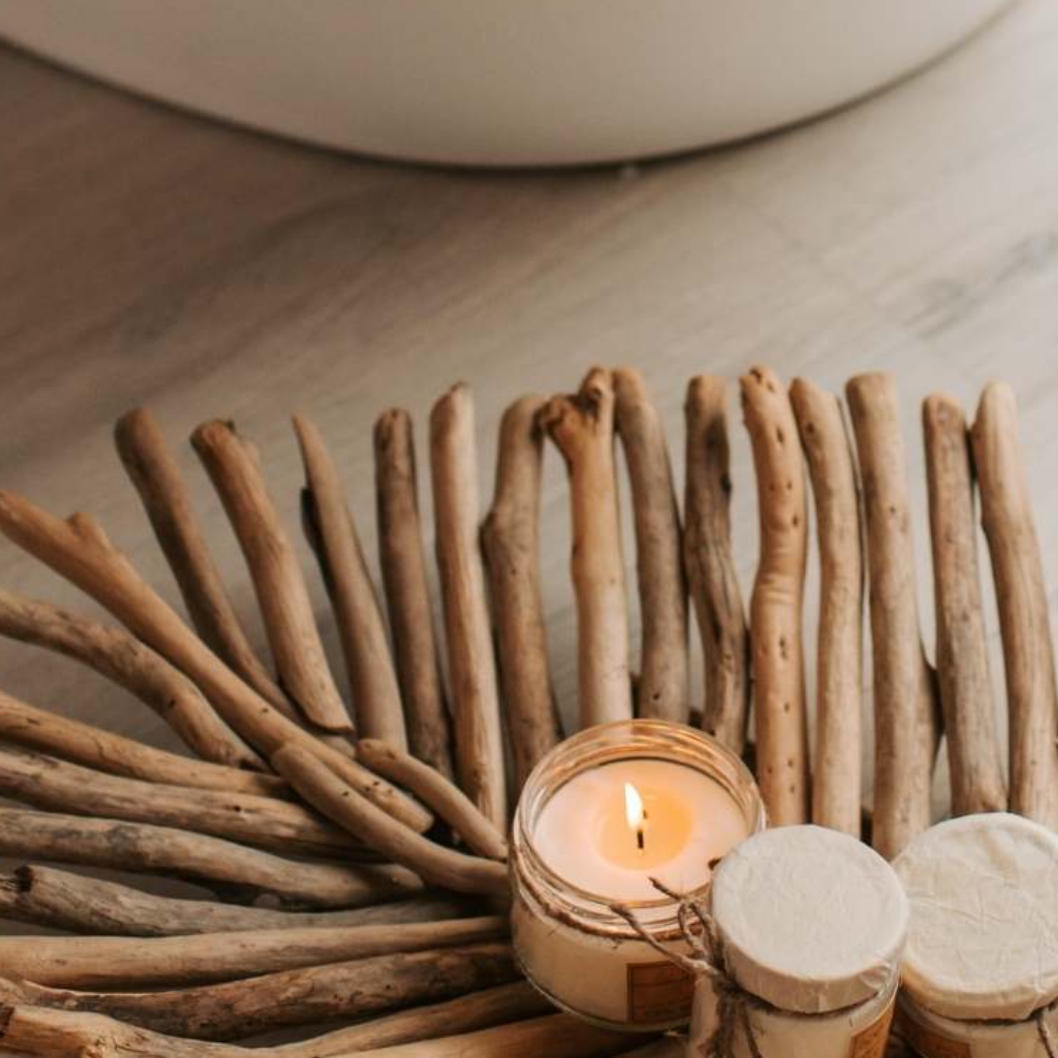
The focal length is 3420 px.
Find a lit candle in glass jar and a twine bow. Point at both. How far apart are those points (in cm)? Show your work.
Lit candle in glass jar: at (618, 858), depth ≈ 107.6 cm
Twine bow: at (727, 1005), depth ≈ 101.7 cm
Difference in the image plane ≈ 5.4 cm
Depth difference = 107.6 - 101.7 = 5.9 cm
Straight-line distance = √(difference in the image plane² + depth difference²) = √(5.4² + 5.9²) = 8.0 cm
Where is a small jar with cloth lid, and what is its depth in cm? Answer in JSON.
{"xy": [793, 987], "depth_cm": 99.5}
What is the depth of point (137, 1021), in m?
1.08
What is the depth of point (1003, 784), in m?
1.18
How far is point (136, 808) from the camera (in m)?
1.15
